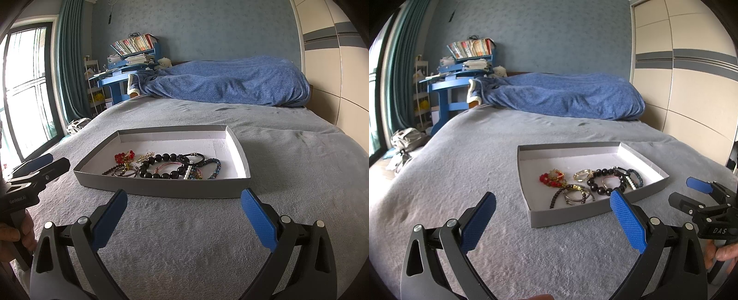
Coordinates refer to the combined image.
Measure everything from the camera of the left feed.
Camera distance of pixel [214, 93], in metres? 0.888
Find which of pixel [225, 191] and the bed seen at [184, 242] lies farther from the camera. pixel [225, 191]
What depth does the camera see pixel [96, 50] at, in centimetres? 156.2
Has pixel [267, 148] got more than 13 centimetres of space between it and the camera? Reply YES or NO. YES.
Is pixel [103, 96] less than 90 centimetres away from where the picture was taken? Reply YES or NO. NO.
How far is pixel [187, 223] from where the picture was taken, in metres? 0.156
